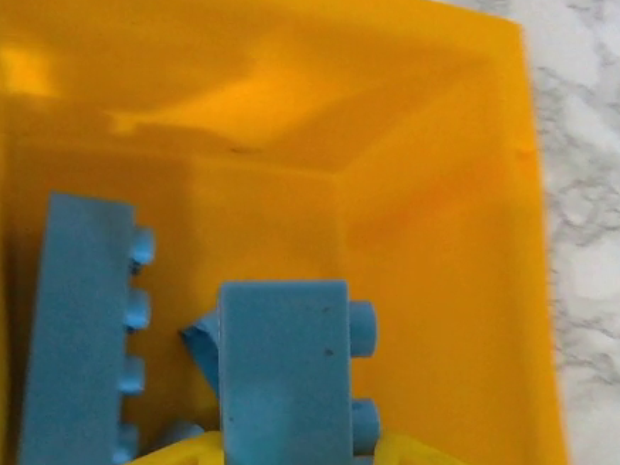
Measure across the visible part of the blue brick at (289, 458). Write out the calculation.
Physical span ≈ 2.2 cm
Edges: (224, 460), (370, 457)
Span in pixels = √((370 - 224)² + (460 - 457)²) = 146 px
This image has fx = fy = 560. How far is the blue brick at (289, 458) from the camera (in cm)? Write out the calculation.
Depth = focal length × physical span / span in pixels = 560 × 2.2 / 146 = 8.4 cm
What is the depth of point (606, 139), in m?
0.247
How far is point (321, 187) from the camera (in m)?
0.184
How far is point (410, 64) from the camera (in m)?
0.121
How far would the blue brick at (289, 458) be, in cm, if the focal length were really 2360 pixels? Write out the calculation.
Depth = focal length × physical span / span in pixels = 2360 × 2.2 / 146 = 35.6 cm
